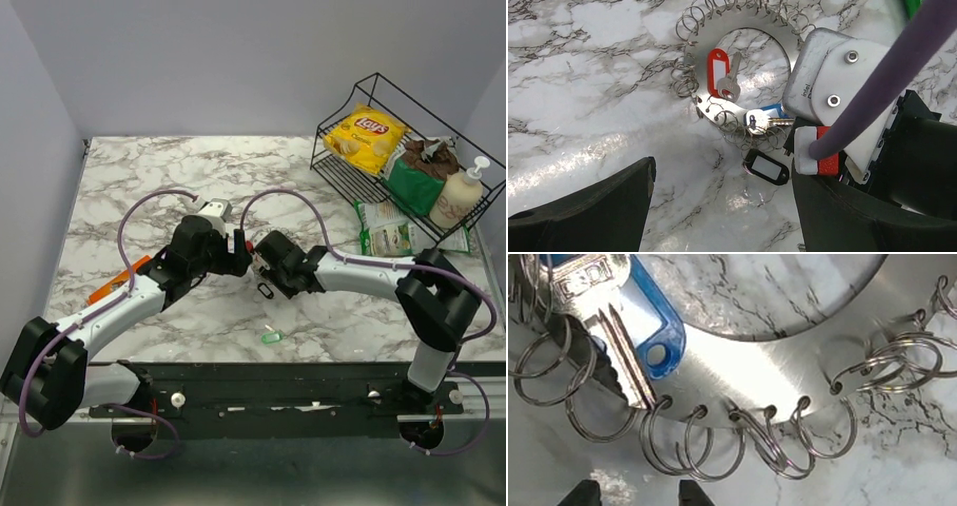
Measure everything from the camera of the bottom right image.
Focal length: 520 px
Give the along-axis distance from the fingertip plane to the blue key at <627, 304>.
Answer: 1.1 in
